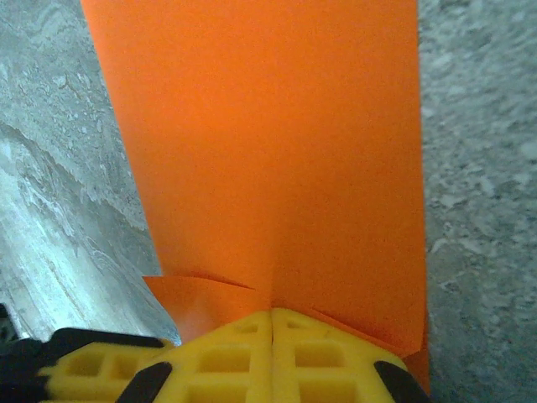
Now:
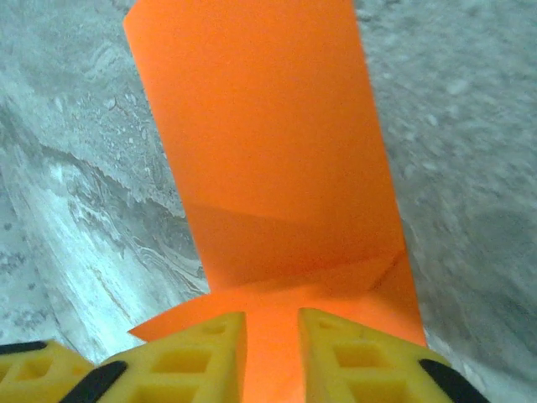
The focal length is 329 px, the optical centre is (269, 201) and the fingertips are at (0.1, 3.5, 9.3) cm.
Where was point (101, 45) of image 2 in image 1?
[48, 6]
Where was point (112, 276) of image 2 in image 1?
[65, 271]
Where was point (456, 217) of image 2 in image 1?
[497, 319]
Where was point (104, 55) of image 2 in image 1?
[52, 19]
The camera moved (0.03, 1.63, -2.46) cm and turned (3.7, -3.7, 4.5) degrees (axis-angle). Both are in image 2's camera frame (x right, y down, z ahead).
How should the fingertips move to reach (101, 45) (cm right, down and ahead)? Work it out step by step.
In image 1: (48, 6)
Lens distortion: small
Corrected for the turn = (48, 6) rotated by (-3.7, 3.7, -4.5) degrees = (72, 56)
Disparity in x = 72 - 101 = -29 px
Pixels from centre = 72 - 269 = -197 px
Depth = (focal length * move right - pixels from centre * move ahead) / disparity = (329 * 0.03 - (-197) * (-2.46)) / (-29) = (9.87 - 484.62) / (-29) = -474.75 / (-29) = 16.4 cm
Right of the camera ≈ -8.5 cm
Down from the camera ≈ -7.9 cm
Offset = (right, down, depth) - fingertips = (-8.5, -7.9, 16.4) - (0.1, 3.5, 9.3) = (-8.6, -11.4, 7.1) cm
Between the fingers? no
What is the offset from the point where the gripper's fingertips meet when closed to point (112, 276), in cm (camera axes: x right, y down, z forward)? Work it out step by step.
In image 1: (65, 271)
Lens distortion: small
Corrected for the turn = (65, 271) rotated by (-3.7, 3.7, -4.5) degrees = (97, 305)
Disparity in y = 305 - 276 = 29 px
Pixels from centre = 305 - 201 = 104 px
Depth = (focal length * move down - pixels from centre * move ahead) / disparity = (329 * 1.63 - 104 * (-2.46)) / 29 = (536.27 - (-255.84)) / 29 = 792.11 / 29 = 27.3 cm
Right of the camera ≈ -13.2 cm
Down from the camera ≈ 6.3 cm
Offset = (right, down, depth) - fingertips = (-13.2, 6.3, 27.3) - (0.1, 3.5, 9.3) = (-13.3, 2.8, 18.0) cm
Between the fingers? no
